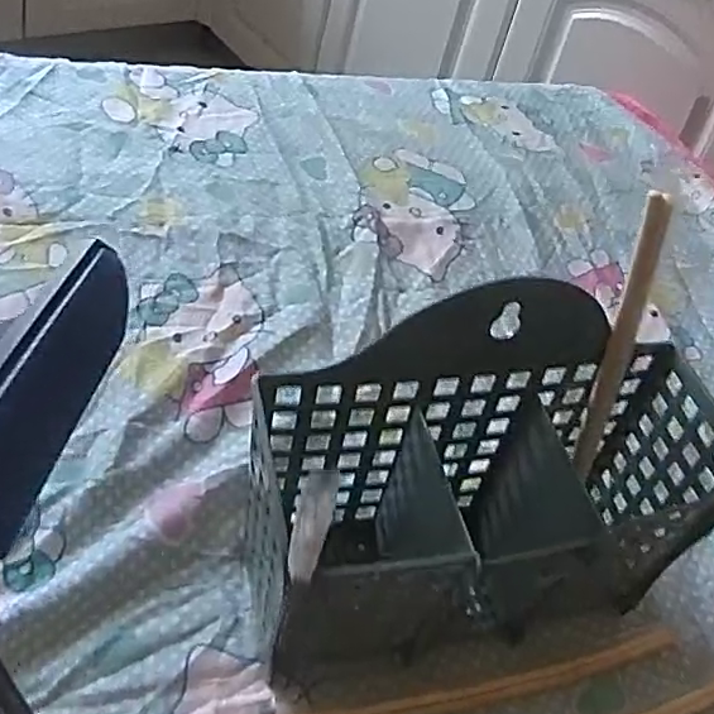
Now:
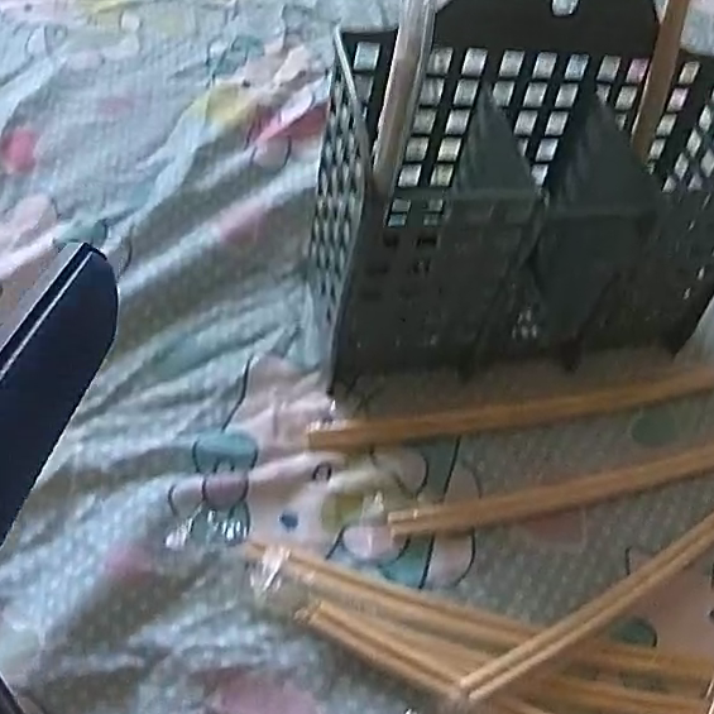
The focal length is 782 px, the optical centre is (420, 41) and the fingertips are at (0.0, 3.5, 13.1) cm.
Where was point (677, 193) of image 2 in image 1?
[624, 494]
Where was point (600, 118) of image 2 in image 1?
[543, 429]
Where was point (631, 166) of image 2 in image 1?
[572, 489]
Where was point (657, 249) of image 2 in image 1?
[600, 560]
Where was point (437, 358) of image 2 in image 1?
[377, 648]
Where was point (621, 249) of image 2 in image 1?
[561, 568]
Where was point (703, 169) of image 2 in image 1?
[653, 464]
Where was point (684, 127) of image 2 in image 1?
[635, 413]
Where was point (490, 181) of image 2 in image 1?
[418, 548]
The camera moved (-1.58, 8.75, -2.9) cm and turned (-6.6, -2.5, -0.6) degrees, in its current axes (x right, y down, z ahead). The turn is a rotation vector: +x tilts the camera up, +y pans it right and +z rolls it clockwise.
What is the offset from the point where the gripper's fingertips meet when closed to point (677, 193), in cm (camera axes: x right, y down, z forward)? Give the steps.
Match in image 1: (624, 494)
Lens distortion: too large to triangulate
Estimated depth: about 27.1 cm
Right of the camera: about 9.4 cm
Down from the camera: about 5.6 cm
Offset = (right, down, depth) - fingertips = (9.4, 5.6, 27.1) - (0.0, 3.5, 13.1) = (9.4, 2.1, 14.0) cm
Between the fingers? no
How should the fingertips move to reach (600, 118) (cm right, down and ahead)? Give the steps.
Match in image 1: (543, 429)
Lens distortion: too large to triangulate
Estimated depth: about 31.5 cm
Right of the camera = (x - centre x) * depth / focal length = (600 - 420) * 31.5 / 782 = 7.3 cm
Down from the camera = (y - centre y) * depth / focal length = (118 - 41) * 31.5 / 782 = 3.1 cm
Offset = (right, down, depth) - fingertips = (7.3, 3.1, 31.5) - (0.0, 3.5, 13.1) = (7.3, -0.4, 18.4) cm
Between the fingers? no
